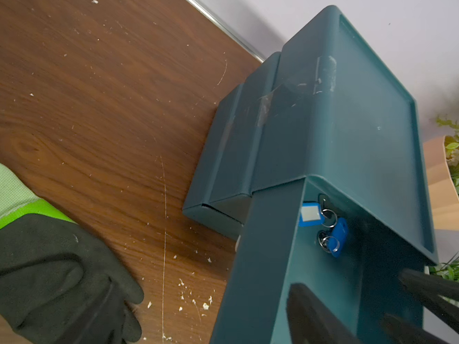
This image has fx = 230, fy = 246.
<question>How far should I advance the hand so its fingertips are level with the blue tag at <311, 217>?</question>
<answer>5.2 inches</answer>
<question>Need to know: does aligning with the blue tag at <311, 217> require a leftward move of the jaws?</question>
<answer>no</answer>
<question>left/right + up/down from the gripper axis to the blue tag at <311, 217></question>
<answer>4.5 inches right, 3.1 inches down</answer>
